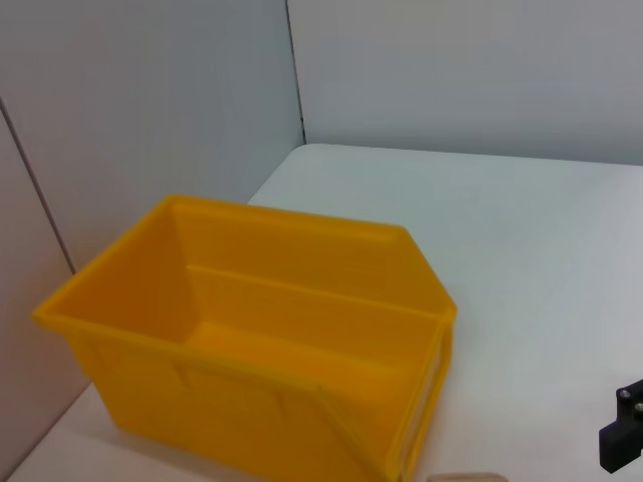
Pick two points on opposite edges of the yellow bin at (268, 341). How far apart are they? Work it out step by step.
True size ≈ 25.5 cm
Edges: (36, 311), (446, 368)
Size in the image = sqrt((446 - 36)^2 + (368 - 311)^2) = 414 px
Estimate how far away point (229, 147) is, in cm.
62.0
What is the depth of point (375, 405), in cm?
42.3
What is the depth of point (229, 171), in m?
0.625
